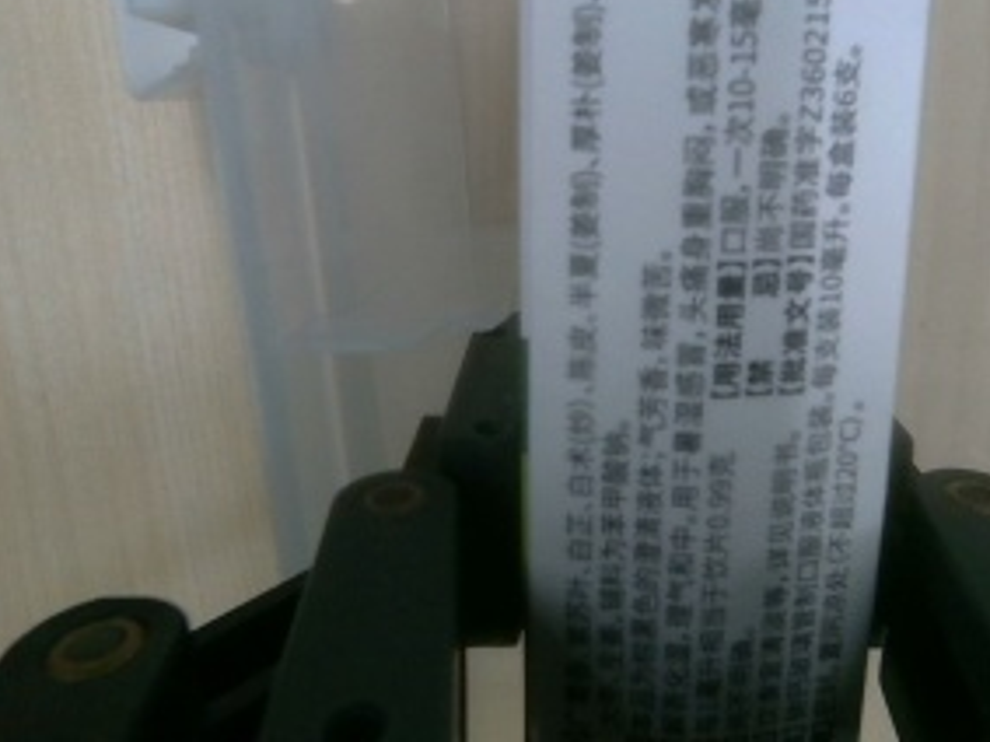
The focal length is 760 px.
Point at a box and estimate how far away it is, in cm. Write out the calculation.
Location: (729, 236)
Opposite edges: (522, 322), (897, 322)
Size in pixels = 897 − 522 = 375 px
Real size ≈ 3.1 cm
Distance = focal length × real size / size in pixels = 760 × 3.1 / 375 = 6.3 cm
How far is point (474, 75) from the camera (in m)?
0.170
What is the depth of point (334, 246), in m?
0.178
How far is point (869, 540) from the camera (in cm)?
6.8
